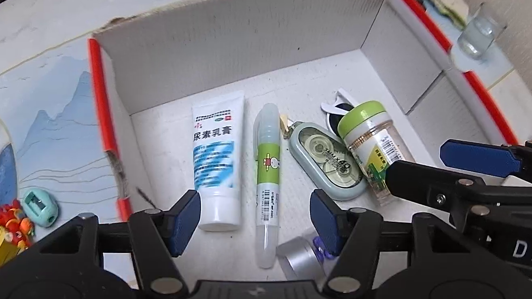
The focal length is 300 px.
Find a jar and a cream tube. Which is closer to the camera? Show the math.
Jar: pixel (367, 130), depth ≈ 23.1 cm
Cream tube: pixel (217, 121), depth ≈ 26.3 cm
Depths: 23.1 < 26.3
Closer to the camera: jar
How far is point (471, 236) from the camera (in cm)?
7.5
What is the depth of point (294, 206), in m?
0.255
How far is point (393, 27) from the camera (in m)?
0.286
